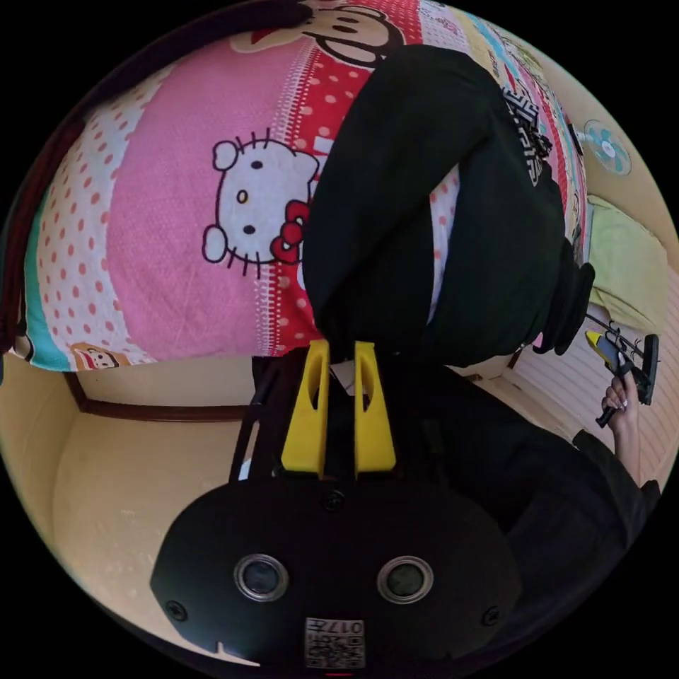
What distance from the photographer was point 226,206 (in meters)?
0.11

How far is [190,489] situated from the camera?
0.65m

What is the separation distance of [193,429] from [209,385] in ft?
1.00

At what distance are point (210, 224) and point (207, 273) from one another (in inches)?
1.46

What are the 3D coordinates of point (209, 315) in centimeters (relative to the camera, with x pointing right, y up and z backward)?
(-11.4, 2.6, -14.8)

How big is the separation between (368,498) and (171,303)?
0.625ft

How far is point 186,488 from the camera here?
646 mm

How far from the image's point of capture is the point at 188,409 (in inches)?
39.75

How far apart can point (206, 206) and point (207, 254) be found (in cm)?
3.7

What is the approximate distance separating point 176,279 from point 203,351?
0.08m

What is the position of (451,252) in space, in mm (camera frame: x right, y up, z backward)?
(120, 103, -187)

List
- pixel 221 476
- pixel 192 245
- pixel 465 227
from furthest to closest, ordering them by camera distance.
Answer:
pixel 221 476 → pixel 465 227 → pixel 192 245

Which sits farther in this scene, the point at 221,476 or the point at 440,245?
the point at 221,476

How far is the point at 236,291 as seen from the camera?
14.3 centimetres

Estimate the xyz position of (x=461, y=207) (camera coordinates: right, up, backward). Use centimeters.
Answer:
(12.8, 14.9, -16.1)

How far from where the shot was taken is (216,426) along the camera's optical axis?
1021mm

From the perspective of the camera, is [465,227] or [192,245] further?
[465,227]

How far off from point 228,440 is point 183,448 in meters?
0.28

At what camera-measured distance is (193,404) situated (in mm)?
1027

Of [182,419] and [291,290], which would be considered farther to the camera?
[182,419]

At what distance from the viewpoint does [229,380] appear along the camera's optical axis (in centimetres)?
105.6

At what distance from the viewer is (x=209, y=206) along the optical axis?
0.334 ft

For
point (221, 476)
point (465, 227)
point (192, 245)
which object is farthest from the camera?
point (221, 476)
